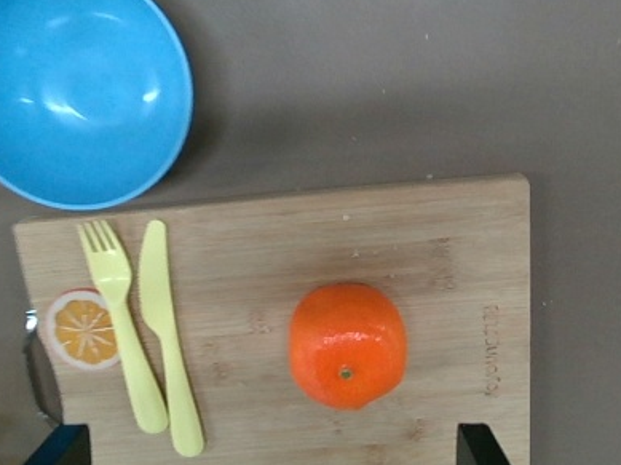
Prompt: Vertically in the frame, which direction is the wooden cutting board located at (438, 253) from the orange located at (345, 345): down or up?
Response: up

Prompt: Determine whether the wooden cutting board located at (438, 253) lies to the right or left of the gripper in image coordinates.
Response: right

Prompt: which side of the image does the orange located at (345, 345) need to move toward to line up with the gripper?
Response: left

